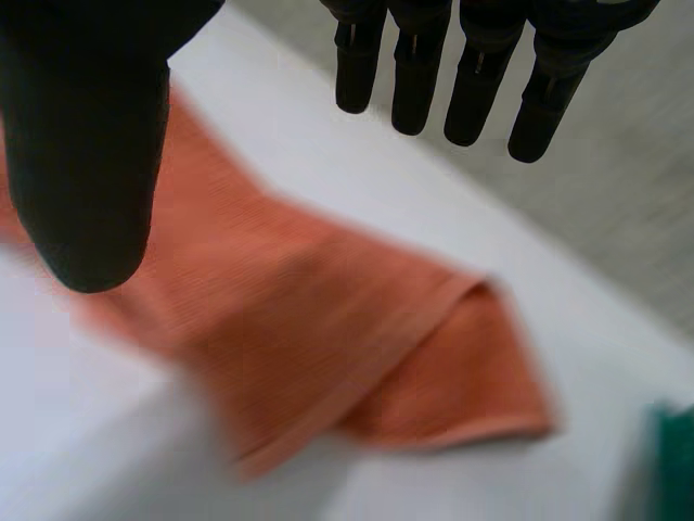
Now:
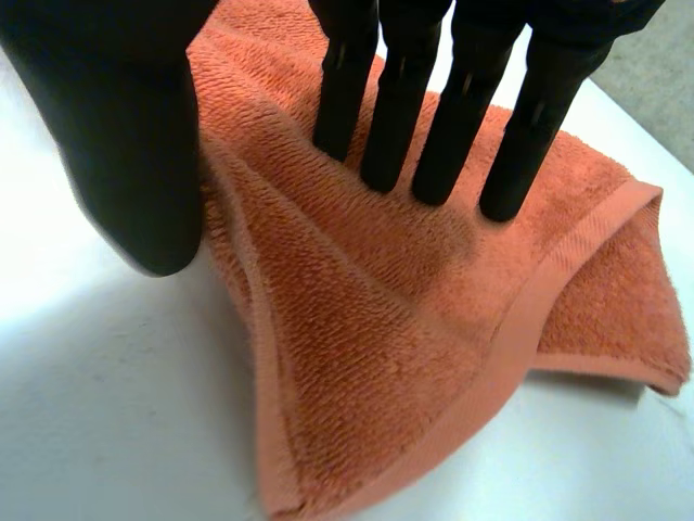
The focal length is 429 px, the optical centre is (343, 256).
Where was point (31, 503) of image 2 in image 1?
out of view
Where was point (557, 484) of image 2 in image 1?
out of view
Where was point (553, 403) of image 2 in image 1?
[470, 488]
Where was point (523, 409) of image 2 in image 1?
[448, 497]
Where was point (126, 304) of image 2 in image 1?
[153, 472]
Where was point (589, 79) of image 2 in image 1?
[480, 191]
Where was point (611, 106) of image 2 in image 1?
[500, 212]
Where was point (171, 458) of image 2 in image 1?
out of view
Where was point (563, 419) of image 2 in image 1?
[479, 499]
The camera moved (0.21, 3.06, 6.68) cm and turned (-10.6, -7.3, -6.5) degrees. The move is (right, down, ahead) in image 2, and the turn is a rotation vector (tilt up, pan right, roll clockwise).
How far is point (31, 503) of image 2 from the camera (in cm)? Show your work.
In image 1: out of view, so can't triangulate
Depth ~ 9.3 cm
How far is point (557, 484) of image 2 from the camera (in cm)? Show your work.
In image 1: out of view, so can't triangulate
Depth ~ 14.7 cm
